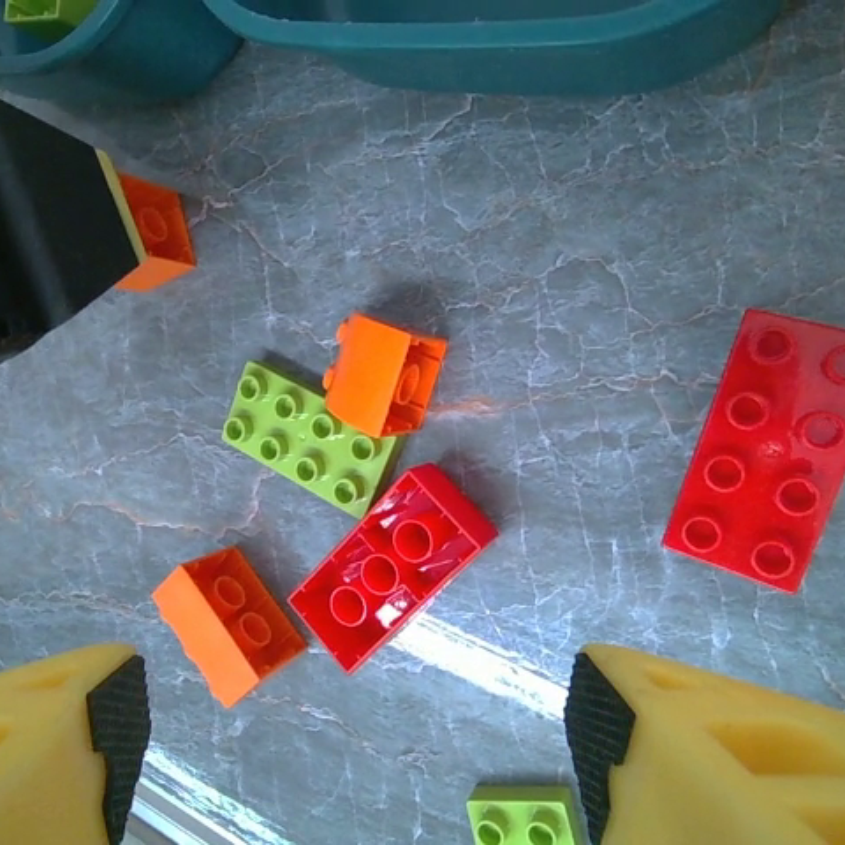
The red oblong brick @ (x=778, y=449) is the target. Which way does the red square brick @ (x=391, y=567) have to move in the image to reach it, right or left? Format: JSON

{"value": "right"}

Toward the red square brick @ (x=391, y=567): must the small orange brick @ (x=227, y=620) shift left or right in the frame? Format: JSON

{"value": "right"}

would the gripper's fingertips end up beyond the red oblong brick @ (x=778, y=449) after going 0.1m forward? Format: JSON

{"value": true}

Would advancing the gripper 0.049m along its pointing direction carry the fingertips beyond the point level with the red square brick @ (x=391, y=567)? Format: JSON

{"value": false}

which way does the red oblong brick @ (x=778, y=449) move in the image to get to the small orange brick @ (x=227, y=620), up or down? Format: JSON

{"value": "down"}

